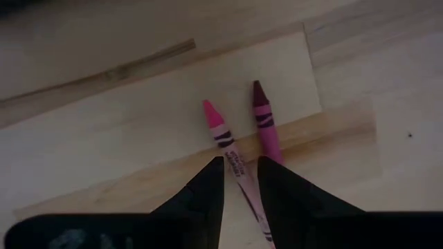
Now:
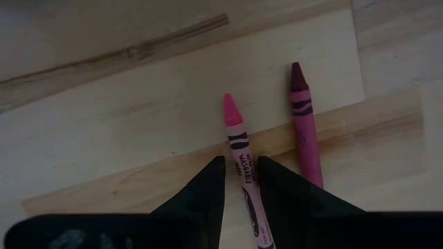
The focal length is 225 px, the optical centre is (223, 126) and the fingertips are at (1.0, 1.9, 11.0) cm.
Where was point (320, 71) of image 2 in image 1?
[278, 88]
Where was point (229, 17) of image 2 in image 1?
[195, 42]
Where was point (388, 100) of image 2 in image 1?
[342, 111]
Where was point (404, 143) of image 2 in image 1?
[360, 149]
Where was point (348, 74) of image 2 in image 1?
[303, 90]
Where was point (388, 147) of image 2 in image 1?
[346, 153]
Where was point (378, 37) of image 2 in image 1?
[328, 56]
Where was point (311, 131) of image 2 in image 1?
[274, 140]
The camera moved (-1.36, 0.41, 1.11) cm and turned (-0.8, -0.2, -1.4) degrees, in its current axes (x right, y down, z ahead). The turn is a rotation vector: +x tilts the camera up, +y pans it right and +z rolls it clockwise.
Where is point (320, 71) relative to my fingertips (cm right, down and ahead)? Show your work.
Same point in image 1: (278, 88)
Lens distortion: small
With the camera's turn undone = (278, 88) rotated by (0.8, 0.2, 1.4) degrees = (280, 86)
Disparity in x = 280 - 320 = -40 px
Pixels from centre = 280 - 223 = 57 px
Depth = (focal length · move right - pixels from centre · move ahead) / disparity = (225 · (-1.36) - 57 · 1.11) / (-40) = (-306 - 63.27) / (-40) = -369.27 / (-40) = 9.2 cm
Right of the camera = (x - centre x) · depth / focal length = (320 - 223) · 9.2 / 225 = 4.0 cm
Down from the camera = (y - centre y) · depth / focal length = (71 - 126) · 9.2 / 225 = -2.2 cm
Offset = (right, down, depth) - fingertips = (4.0, -2.2, 9.2) - (1.0, 1.9, 11.0) = (3.0, -4.1, -1.8) cm
Between the fingers? no
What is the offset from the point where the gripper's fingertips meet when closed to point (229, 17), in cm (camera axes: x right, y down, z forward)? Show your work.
Same point in image 1: (195, 42)
Lens distortion: small
With the camera's turn undone = (195, 42) rotated by (0.8, 0.2, 1.4) degrees = (198, 38)
Disparity in x = 198 - 229 = -31 px
Pixels from centre = 198 - 223 = -25 px
Depth = (focal length · move right - pixels from centre · move ahead) / disparity = (225 · (-1.36) - (-25) · 1.11) / (-31) = (-306 - (-27.75)) / (-31) = -278.25 / (-31) = 9.0 cm
Right of the camera = (x - centre x) · depth / focal length = (229 - 223) · 9.0 / 225 = 0.2 cm
Down from the camera = (y - centre y) · depth / focal length = (17 - 126) · 9.0 / 225 = -4.4 cm
Offset = (right, down, depth) - fingertips = (0.2, -4.4, 9.0) - (1.0, 1.9, 11.0) = (-0.8, -6.3, -2.0) cm
Between the fingers? no
